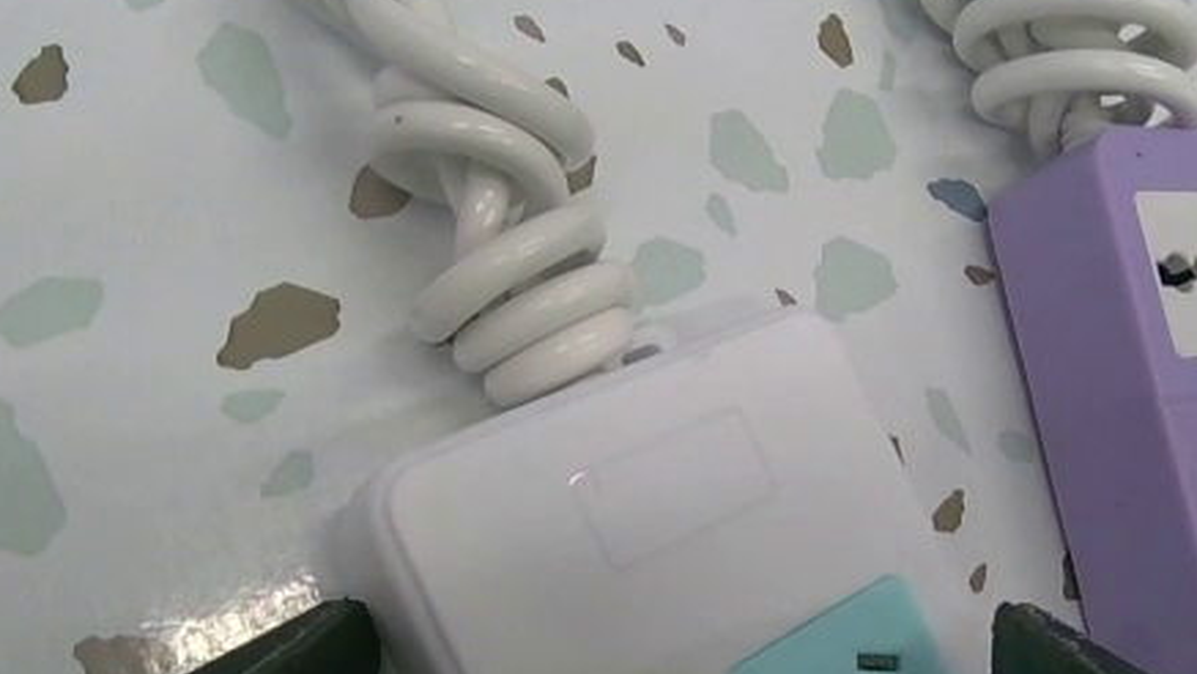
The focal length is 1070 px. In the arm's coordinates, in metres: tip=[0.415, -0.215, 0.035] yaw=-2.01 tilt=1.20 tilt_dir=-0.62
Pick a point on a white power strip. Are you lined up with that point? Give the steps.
White power strip: at (686, 639)
Where the gripper would land if it went straight down: (678, 626)
Error right in the image ≈ -0.003 m
Error up in the image ≈ -0.004 m
Image right, in the arm's axes = (cos(yaw), sin(yaw)) = (cos(-2.01), sin(-2.01)) = (-0.425, -0.905)
Image up, in the arm's axes = (-sin(yaw), cos(yaw)) = (0.905, -0.425)
Move = error right × image right + error up × image up = -0.003 × (-0.425, -0.905) + (-0.004) × (0.905, -0.425) = (-0.002, 0.004) m
Target = tip + move = (0.415, -0.215) + (-0.002, 0.004) = (0.413, -0.211) m
Length of the move = √((-0.002)² + 0.004²) = 0.004 m
Lined up (within 0.02 m)? 0.004 < 0.02, so yes
